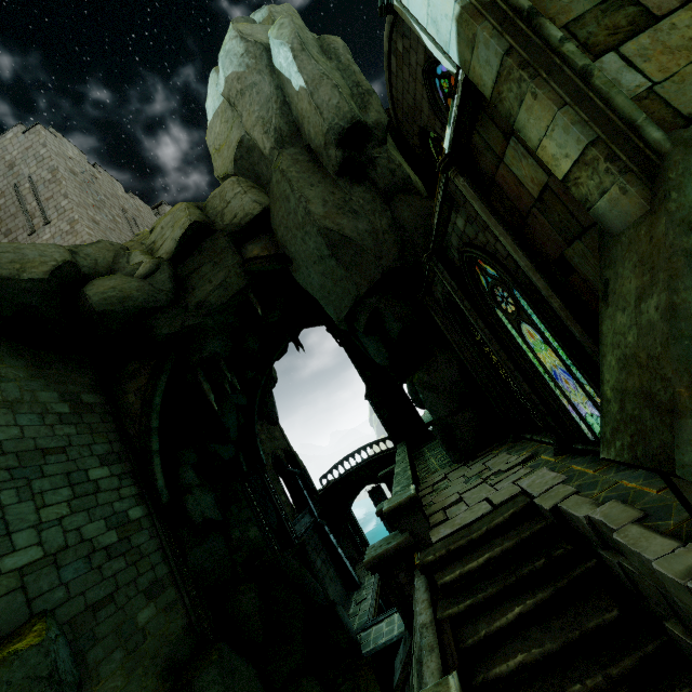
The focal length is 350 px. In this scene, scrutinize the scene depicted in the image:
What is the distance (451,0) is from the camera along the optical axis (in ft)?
10.2

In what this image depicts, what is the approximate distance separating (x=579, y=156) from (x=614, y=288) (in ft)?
3.62

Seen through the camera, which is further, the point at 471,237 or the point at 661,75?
the point at 471,237

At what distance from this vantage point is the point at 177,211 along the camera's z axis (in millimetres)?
14727

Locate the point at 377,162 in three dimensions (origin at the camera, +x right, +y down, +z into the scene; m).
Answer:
(1.18, -6.79, 12.81)

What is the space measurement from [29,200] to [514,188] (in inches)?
976

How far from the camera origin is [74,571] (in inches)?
386

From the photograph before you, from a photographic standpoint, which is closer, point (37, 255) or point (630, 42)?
point (630, 42)

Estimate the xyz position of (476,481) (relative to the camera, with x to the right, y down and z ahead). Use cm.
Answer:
(352, 367, 935)

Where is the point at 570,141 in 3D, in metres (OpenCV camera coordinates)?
(1.80, -1.64, 2.78)

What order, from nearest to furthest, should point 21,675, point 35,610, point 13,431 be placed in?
point 21,675 → point 35,610 → point 13,431

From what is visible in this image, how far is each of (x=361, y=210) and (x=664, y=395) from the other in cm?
1190

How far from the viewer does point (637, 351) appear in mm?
2486

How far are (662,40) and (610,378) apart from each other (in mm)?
2558

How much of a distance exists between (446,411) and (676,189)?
10.9m

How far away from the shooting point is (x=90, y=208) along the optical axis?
19906 mm

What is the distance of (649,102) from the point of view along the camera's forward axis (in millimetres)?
2506

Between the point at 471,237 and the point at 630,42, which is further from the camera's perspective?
the point at 471,237

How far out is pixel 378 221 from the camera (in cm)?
1259

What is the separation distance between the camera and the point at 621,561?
4.56 m

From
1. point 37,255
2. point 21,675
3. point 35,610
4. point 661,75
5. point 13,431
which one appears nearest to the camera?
point 661,75

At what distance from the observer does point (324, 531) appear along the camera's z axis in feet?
89.6

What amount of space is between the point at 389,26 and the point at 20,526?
64.1ft
